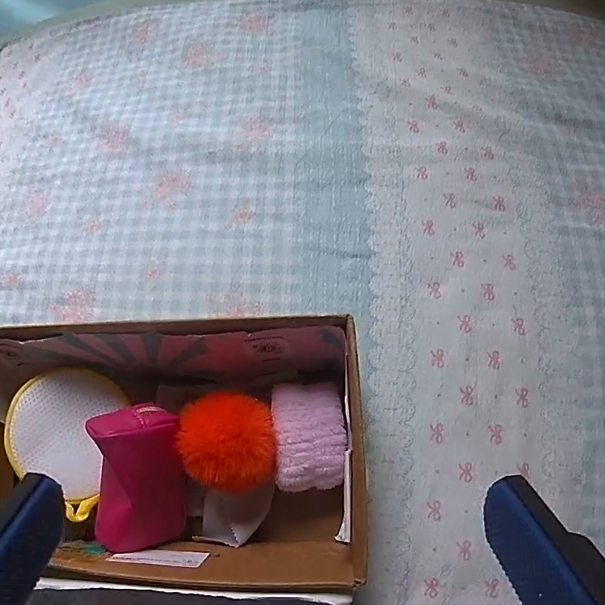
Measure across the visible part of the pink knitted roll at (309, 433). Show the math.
Actual span ≈ 7.4 cm
Opposite edges: (307, 385), (313, 488)
Span in the image = sqrt((313 - 307)^2 + (488 - 385)^2) = 103 px
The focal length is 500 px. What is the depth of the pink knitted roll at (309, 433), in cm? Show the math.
Depth = focal length * actual span / span in the image = 500 * 7.4 / 103 = 35.9 cm
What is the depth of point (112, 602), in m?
0.36
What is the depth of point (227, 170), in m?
0.48
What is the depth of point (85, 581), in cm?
28.1
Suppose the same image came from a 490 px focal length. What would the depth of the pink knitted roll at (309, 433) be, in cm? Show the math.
Depth = focal length * actual span / span in the image = 490 * 7.4 / 103 = 35.2 cm
